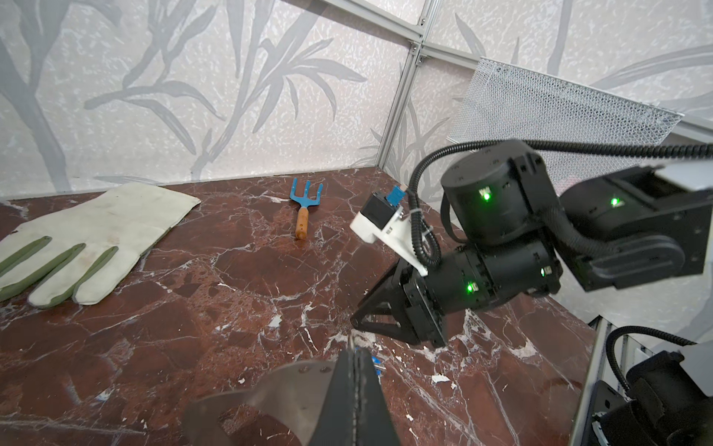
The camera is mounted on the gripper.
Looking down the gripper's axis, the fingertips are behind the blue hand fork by 409 mm.
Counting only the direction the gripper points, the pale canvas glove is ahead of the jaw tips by 220 mm.
